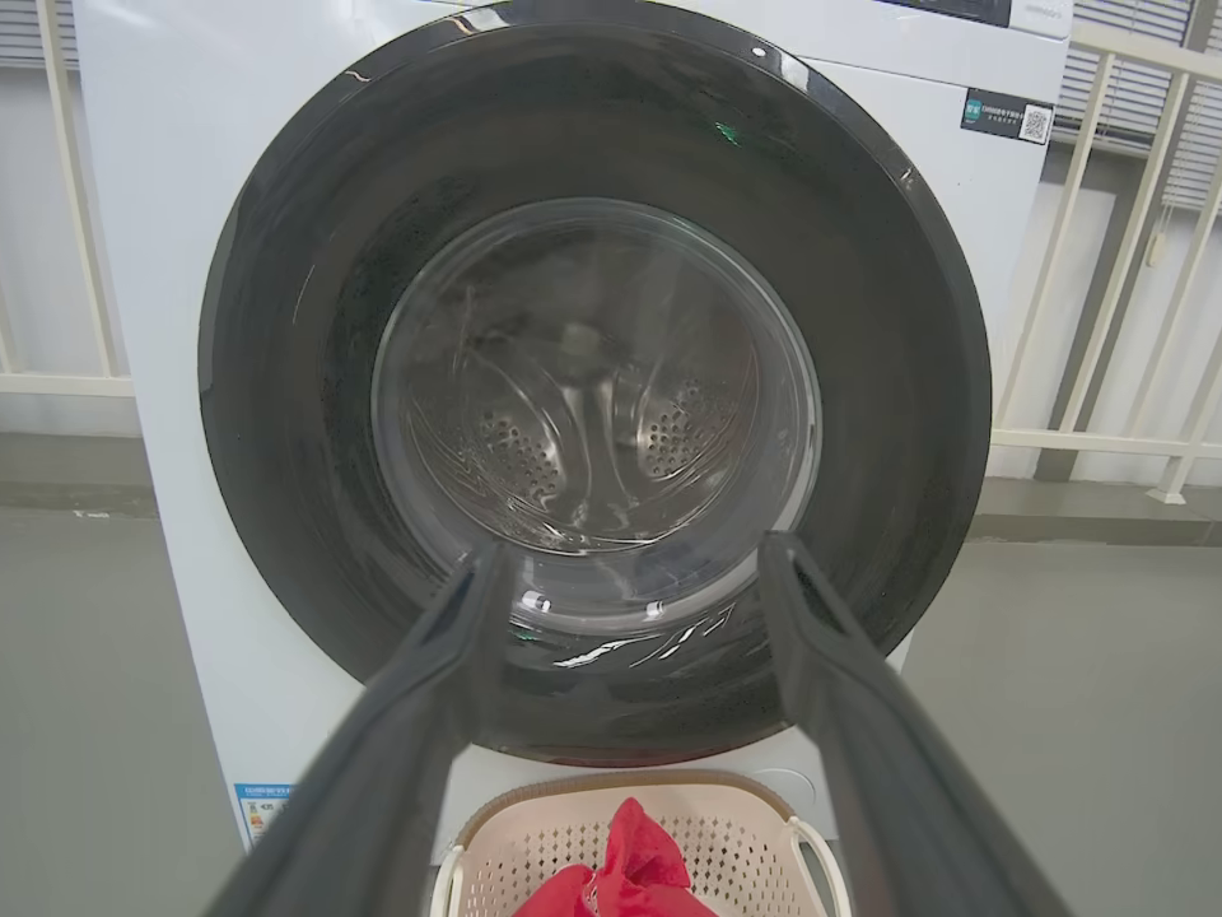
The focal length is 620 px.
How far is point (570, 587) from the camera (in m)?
0.494
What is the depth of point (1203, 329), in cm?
161.8
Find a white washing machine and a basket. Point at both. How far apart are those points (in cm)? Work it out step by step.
White washing machine: at (568, 252), depth: about 40.8 cm
Basket: at (539, 829), depth: about 51.7 cm
Gap across the image: about 44.6 cm
Depth gap = 51.7 - 40.8 = 10.9 cm
Total distance = sqrt(gap across the image^2 + depth gap^2) = sqrt(44.6^2 + 10.9^2) = 45.9 cm
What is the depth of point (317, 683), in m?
0.513
